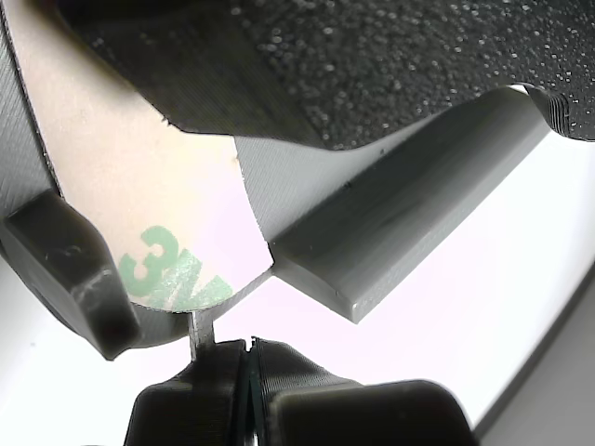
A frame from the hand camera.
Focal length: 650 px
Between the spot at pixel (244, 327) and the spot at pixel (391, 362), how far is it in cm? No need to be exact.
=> 13 centimeters
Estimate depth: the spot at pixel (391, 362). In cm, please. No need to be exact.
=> 33 centimeters
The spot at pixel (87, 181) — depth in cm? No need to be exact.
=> 8 centimeters
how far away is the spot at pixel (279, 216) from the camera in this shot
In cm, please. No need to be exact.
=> 12 centimeters
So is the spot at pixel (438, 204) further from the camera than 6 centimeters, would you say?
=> Yes
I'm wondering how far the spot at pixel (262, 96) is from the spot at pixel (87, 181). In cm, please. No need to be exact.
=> 3 centimeters
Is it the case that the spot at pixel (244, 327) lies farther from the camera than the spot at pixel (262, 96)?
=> Yes
